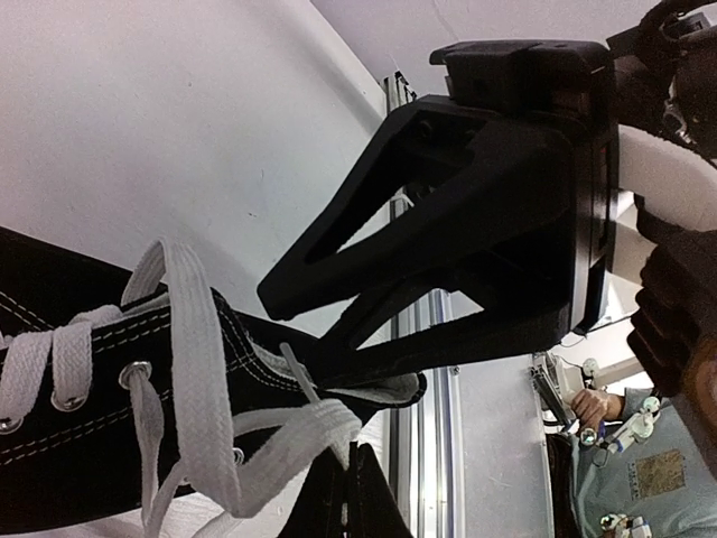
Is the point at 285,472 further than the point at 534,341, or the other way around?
the point at 534,341

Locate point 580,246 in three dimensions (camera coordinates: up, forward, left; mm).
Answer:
(5, 94, -65)

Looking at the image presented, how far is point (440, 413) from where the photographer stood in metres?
0.288

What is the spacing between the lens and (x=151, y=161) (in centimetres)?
16.3

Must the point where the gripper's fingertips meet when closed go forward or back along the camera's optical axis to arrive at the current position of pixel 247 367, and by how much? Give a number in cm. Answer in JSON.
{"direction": "forward", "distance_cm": 2.0}

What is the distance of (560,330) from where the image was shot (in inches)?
4.27

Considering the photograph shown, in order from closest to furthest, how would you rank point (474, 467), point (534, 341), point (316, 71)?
point (534, 341) < point (474, 467) < point (316, 71)

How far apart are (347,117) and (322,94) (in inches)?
1.68

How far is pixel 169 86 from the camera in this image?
0.186 meters

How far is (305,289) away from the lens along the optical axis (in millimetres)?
87

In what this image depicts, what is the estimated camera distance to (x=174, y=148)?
177 mm

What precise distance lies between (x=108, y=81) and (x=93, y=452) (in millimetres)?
169

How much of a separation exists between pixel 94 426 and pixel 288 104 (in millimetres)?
278

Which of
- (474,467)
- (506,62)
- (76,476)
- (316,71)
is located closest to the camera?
(76,476)

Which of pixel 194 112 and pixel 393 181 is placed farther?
pixel 194 112

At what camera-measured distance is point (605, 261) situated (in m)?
0.109

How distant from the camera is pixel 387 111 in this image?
20.53 inches

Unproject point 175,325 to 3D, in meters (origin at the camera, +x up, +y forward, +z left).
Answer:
(-0.012, 0.068, 0.033)

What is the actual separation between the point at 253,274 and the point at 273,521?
12.4 cm

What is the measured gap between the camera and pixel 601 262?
11.0 cm

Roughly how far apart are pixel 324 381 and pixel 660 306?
0.095 meters

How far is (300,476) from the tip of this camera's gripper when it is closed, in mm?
91

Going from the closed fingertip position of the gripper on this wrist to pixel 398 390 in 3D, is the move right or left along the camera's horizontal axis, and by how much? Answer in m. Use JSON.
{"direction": "right", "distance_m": 0.019}

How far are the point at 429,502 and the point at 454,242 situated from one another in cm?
23.0

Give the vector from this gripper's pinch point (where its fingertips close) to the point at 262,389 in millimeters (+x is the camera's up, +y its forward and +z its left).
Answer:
(9, 27, 29)

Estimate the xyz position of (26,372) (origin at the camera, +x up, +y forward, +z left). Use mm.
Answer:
(-22, 55, 64)

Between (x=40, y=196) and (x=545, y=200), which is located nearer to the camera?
(x=545, y=200)
